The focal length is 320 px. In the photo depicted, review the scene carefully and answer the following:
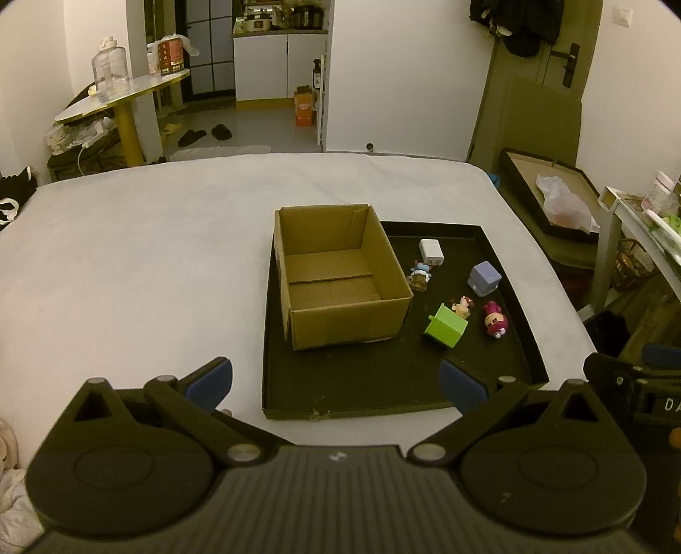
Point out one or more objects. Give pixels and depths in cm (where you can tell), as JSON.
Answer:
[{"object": "magenta figurine", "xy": [495, 324], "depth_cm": 42.9}, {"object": "empty cardboard box", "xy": [341, 273], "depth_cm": 49.7}, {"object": "water jug", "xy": [109, 68]}, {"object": "white charger", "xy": [431, 252], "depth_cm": 53.3}, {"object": "lilac cube", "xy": [484, 278], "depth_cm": 47.4}, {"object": "small brown figurine", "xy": [463, 306], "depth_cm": 44.9}]

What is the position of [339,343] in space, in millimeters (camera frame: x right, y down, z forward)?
(4, 76, 406)

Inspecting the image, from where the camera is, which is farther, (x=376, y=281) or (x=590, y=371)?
(x=376, y=281)

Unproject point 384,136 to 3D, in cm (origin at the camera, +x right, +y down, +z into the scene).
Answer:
(27.4, -85.5, 167.2)

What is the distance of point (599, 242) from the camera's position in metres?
0.51

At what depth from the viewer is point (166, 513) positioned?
38 mm

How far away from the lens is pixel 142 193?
680 mm

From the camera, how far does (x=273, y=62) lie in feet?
7.03

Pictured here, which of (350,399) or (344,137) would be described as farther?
(344,137)

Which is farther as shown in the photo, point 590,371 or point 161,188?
point 161,188

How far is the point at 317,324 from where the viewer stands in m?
0.36

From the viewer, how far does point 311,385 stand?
0.38 m

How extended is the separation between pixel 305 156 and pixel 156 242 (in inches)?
18.19

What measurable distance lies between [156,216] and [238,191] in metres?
0.20

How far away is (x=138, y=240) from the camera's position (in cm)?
55.3

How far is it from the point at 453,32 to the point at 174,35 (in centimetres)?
132.8

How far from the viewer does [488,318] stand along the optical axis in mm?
442

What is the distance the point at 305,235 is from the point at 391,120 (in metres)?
1.44
